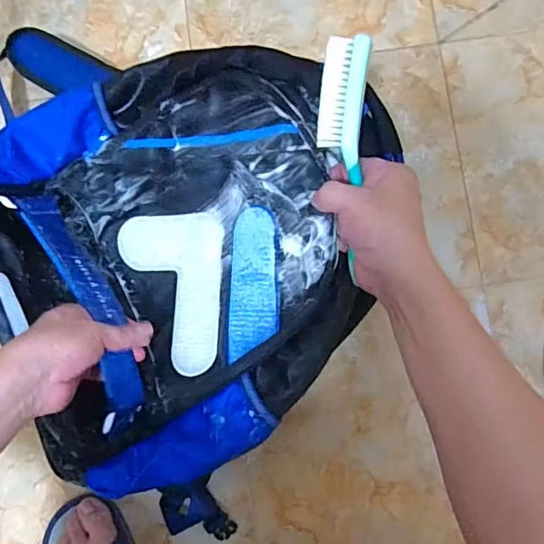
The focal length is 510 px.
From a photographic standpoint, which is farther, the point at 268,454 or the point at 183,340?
the point at 268,454

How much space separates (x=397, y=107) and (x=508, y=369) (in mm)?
390

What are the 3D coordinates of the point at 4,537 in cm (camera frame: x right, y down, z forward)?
(-29.6, 29.6, 55.8)

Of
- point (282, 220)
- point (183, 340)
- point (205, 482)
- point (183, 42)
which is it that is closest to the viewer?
point (282, 220)

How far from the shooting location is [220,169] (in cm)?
48.2

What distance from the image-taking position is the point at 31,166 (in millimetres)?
532

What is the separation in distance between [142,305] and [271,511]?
0.271m

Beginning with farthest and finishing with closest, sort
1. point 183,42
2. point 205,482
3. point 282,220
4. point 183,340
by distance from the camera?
point 183,42, point 205,482, point 183,340, point 282,220

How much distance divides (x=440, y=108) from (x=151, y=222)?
366 millimetres

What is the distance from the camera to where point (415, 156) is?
1.994ft

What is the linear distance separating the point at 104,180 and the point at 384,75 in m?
0.352

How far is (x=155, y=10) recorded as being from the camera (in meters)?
0.631

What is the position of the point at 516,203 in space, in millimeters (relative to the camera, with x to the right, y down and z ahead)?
(284, -79, 593)

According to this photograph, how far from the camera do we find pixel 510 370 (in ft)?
1.071

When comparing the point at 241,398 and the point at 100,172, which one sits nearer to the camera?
the point at 241,398

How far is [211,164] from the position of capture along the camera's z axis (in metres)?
0.489

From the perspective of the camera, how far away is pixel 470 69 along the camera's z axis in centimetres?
61.0

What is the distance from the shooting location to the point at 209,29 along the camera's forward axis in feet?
2.058

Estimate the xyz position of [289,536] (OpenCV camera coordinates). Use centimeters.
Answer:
(1.9, 29.4, 55.7)

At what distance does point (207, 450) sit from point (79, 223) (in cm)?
26.8

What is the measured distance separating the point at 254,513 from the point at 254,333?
23.9 centimetres

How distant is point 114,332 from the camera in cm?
42.5

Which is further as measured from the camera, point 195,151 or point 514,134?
point 514,134
